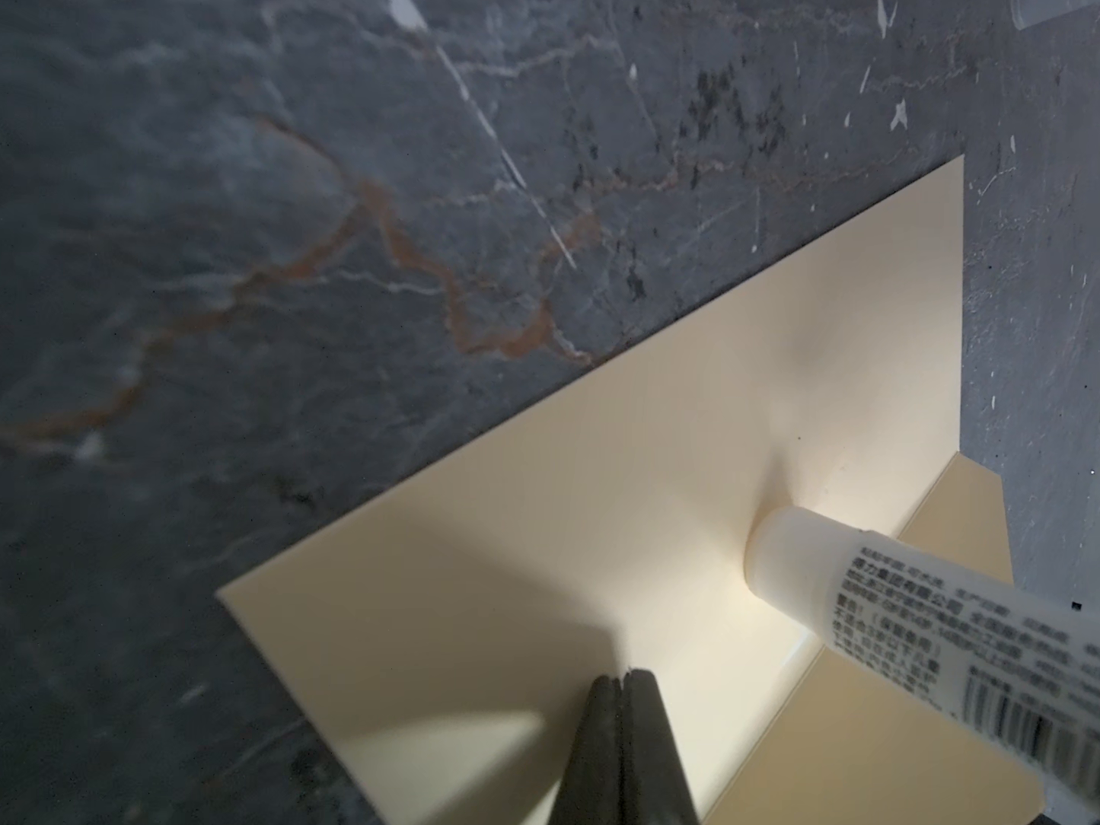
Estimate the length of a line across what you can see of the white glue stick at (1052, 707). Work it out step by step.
Actual span ≈ 2.3 cm
Edges: (1030, 764), (1088, 617)
Span in the image = √((1088 - 1030)² + (764 - 617)²) = 158 px
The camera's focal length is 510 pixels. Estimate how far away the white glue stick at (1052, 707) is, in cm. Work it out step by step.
Depth = focal length × actual span / span in the image = 510 × 2.3 / 158 = 7.4 cm
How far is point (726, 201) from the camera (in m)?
0.102
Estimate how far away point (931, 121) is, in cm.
15.8
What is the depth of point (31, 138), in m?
0.044
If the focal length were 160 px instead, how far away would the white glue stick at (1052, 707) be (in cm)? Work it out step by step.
Depth = focal length × actual span / span in the image = 160 × 2.3 / 158 = 2.3 cm
